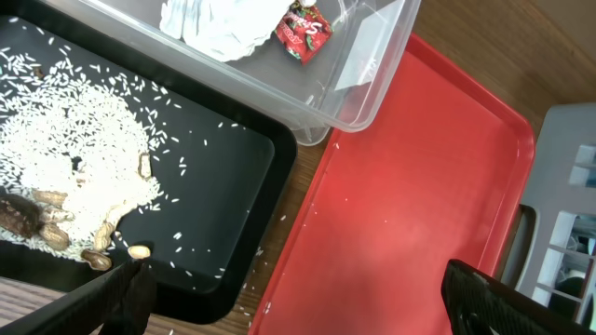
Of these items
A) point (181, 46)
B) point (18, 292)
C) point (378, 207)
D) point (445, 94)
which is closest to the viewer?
point (181, 46)

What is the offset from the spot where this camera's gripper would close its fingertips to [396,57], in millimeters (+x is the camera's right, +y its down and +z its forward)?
(76, -120, 139)

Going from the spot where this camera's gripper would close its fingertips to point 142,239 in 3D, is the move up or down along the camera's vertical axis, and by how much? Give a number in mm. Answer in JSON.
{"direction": "down", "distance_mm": 30}

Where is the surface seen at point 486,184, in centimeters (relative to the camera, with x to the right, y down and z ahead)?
(25.8, 2.2, 41.3)

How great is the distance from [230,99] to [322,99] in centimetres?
10.1

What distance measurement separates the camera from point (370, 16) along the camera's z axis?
0.291m

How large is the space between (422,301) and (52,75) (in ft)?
1.488

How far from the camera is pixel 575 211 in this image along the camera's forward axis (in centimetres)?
37.9

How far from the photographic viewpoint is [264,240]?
1.016ft

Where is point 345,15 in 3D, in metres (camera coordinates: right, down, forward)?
(0.050, -0.166, 0.325)

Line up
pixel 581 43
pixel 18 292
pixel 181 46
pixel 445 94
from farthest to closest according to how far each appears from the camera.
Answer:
pixel 581 43
pixel 445 94
pixel 18 292
pixel 181 46

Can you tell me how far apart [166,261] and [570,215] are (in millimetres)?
483

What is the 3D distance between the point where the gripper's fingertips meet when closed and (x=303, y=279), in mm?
244

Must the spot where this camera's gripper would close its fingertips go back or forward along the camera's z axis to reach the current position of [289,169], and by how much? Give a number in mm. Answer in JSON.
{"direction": "forward", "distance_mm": 186}

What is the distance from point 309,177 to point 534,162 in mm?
355

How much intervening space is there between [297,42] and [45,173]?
0.809ft

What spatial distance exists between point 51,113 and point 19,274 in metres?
0.129

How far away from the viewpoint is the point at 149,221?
270mm

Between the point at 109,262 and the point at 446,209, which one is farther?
the point at 446,209

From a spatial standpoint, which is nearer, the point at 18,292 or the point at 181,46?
the point at 181,46

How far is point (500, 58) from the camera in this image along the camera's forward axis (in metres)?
0.420

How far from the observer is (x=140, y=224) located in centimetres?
26.8

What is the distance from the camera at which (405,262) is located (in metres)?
0.370

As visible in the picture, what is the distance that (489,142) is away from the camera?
41.2 centimetres

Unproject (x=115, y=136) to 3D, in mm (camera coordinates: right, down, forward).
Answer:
(-157, -28, 258)

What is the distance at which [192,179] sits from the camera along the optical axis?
0.282 meters

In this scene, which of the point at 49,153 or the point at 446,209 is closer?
the point at 49,153
